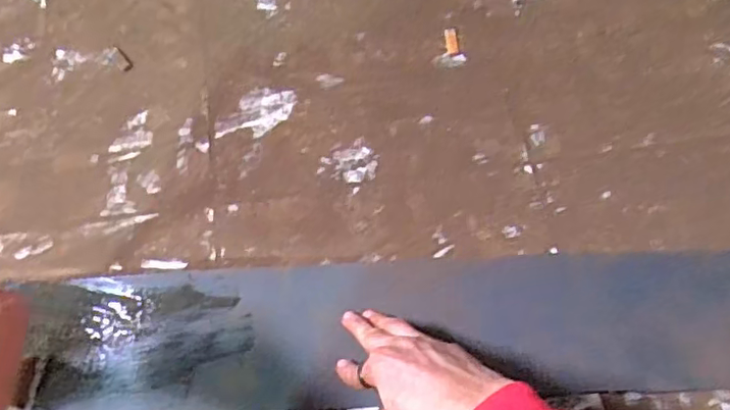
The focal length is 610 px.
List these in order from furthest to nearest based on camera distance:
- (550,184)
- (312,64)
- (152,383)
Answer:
(312,64), (550,184), (152,383)

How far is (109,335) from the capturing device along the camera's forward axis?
50.0 cm

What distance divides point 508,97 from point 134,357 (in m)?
0.422

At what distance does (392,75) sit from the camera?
61.8 centimetres

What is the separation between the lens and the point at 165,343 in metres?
0.499

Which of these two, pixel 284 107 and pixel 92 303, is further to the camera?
pixel 284 107

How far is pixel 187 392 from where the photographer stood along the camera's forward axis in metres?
0.488

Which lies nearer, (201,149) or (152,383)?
(152,383)

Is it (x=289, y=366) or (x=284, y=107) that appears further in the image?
(x=284, y=107)

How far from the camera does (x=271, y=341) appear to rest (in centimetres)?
50.2

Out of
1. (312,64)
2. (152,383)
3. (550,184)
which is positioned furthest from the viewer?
(312,64)

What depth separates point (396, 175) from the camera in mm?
572

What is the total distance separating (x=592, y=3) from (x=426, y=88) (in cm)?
21.4

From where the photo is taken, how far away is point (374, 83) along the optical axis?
2.019 ft

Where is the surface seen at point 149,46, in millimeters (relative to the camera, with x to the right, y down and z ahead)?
(-227, -167, 636)

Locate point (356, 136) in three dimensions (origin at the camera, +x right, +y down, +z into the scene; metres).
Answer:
(-0.008, -0.067, 0.593)

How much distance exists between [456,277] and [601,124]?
0.217 m

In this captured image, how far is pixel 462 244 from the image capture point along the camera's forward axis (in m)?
0.540

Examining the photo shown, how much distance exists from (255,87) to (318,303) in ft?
0.781

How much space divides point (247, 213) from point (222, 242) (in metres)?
0.034

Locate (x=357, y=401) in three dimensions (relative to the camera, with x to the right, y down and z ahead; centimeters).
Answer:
(-0.6, 15.8, 48.6)

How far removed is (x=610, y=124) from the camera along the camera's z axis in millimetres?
590

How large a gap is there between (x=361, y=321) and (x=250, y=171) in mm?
185
